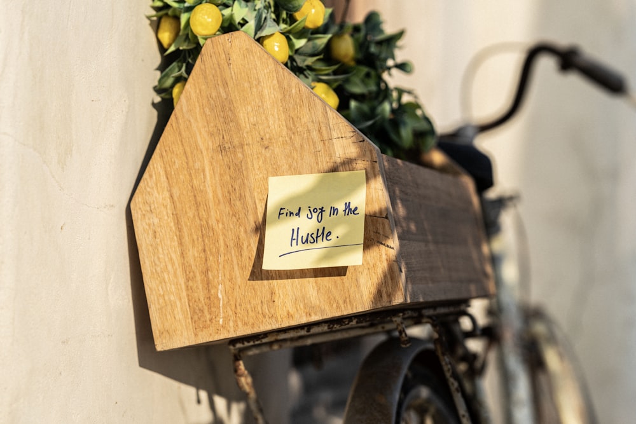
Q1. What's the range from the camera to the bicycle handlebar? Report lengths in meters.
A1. 1.37m.

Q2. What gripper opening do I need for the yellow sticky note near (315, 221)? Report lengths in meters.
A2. 0.08m.

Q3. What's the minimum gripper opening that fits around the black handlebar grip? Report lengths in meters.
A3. 0.03m.

